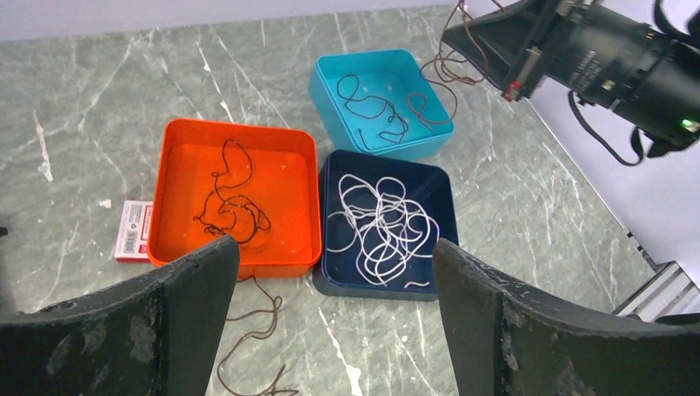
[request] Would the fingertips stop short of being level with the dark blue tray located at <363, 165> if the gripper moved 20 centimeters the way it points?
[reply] Yes.
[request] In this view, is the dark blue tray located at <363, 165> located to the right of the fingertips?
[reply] Yes.
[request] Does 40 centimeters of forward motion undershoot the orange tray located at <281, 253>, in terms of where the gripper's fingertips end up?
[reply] No.
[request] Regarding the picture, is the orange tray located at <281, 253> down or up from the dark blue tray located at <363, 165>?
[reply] Down.
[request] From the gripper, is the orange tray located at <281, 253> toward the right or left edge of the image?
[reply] Left.
